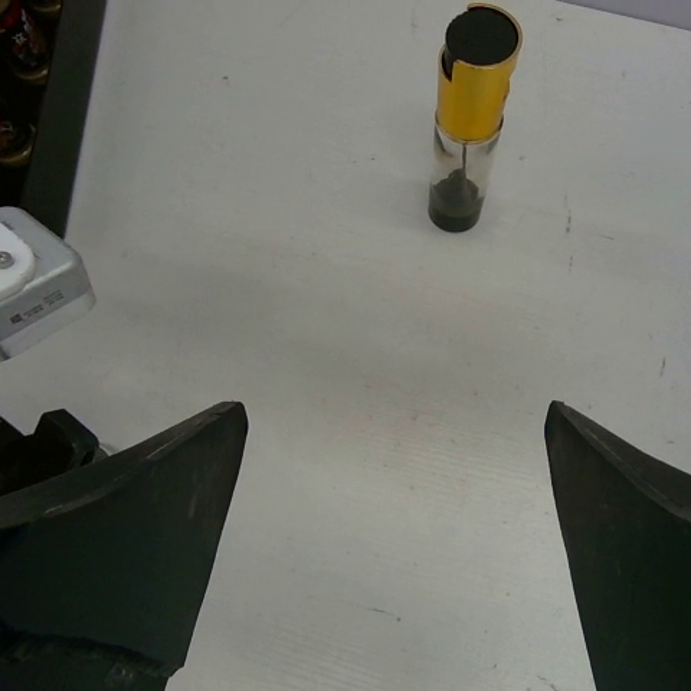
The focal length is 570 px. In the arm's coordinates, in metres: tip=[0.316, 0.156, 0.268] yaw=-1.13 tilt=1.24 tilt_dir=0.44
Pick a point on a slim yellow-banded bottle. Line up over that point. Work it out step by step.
Slim yellow-banded bottle: pixel (482, 43)
Where the gripper would land: (407, 503)
Gap right in the image ≈ 0.039 m
Gap up in the image ≈ 0.213 m
Image right, in the arm's axes = (cos(yaw), sin(yaw)) = (cos(-1.13), sin(-1.13)) = (0.427, -0.904)
Image up, in the arm's axes = (-sin(yaw), cos(yaw)) = (0.904, 0.427)
Move = gap right × image right + gap up × image up = 0.039 × (0.427, -0.904) + 0.213 × (0.904, 0.427) = (0.209, 0.056) m
Target = tip + move = (0.316, 0.156) + (0.209, 0.056) = (0.525, 0.212) m
Length of the move = √(0.209² + 0.056²) = 0.216 m
Lined up already (within 0.02 m)? 0.216 ≥ 0.02, so no
